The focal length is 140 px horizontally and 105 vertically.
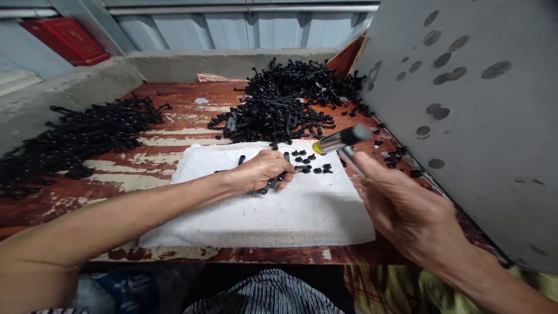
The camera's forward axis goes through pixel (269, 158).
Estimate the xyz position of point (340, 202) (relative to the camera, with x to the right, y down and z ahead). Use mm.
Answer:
(118, 97, 226)

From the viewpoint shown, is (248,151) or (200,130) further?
(200,130)

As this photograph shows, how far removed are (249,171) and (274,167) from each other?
1.46 inches

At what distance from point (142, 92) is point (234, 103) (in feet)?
1.39

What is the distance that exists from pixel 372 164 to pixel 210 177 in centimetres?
17.7

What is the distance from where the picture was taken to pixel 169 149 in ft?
1.13

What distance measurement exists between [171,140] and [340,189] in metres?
0.44

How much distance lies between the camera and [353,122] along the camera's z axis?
1.334 ft

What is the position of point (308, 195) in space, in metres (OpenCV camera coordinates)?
(0.068, 0.086, 0.237)

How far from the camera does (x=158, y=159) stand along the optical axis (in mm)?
327

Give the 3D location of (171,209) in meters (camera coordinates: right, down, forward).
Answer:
(-0.109, 0.076, 0.151)

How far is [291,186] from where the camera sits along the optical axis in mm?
249

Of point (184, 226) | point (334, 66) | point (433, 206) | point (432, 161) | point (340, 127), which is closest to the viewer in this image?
point (433, 206)

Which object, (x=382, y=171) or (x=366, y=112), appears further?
(x=366, y=112)

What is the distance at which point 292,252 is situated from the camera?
19.8 cm

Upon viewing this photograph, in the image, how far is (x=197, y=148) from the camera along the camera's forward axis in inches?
12.59

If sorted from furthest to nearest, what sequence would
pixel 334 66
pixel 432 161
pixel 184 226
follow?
pixel 334 66 > pixel 432 161 > pixel 184 226

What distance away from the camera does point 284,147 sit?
314 millimetres

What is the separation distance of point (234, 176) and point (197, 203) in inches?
2.46

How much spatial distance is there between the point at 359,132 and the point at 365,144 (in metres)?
0.27

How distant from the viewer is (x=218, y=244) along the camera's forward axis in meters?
0.20

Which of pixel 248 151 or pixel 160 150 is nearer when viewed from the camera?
pixel 248 151

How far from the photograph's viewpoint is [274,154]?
0.23 m
